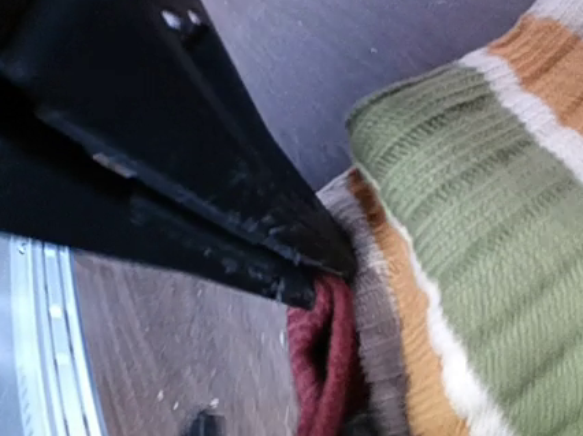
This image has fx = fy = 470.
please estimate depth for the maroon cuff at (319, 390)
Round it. ~9 centimetres.
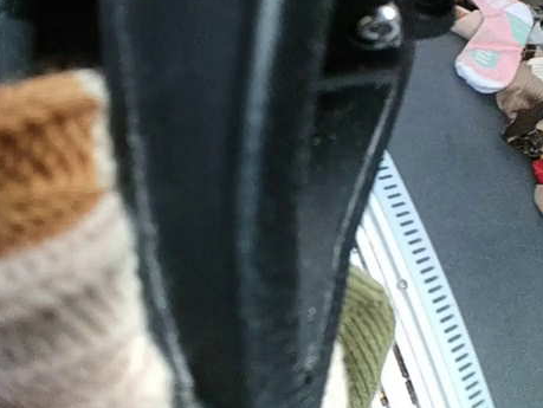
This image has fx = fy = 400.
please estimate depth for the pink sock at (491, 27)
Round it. ~52 centimetres.
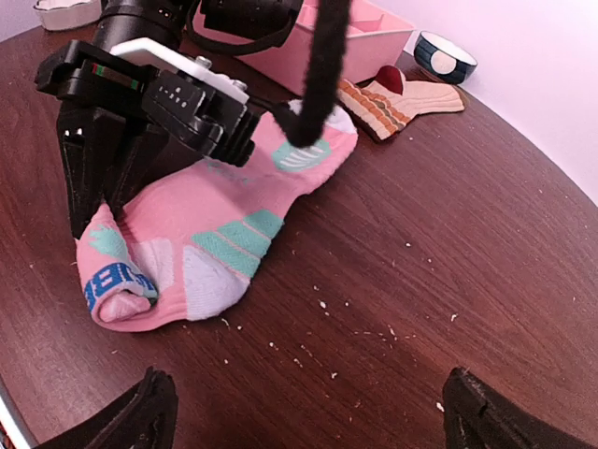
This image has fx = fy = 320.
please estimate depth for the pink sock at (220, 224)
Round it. ~19 centimetres.
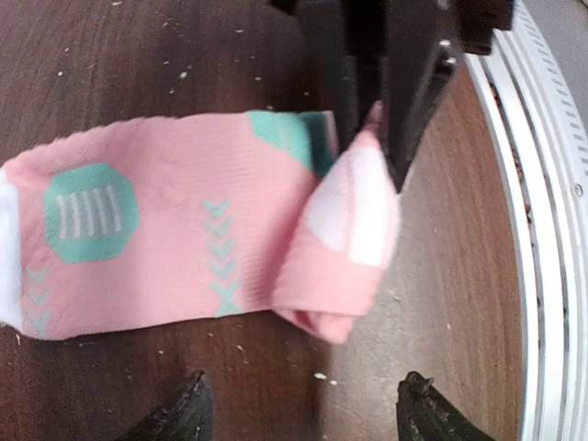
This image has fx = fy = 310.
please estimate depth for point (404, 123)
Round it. ~10 centimetres.
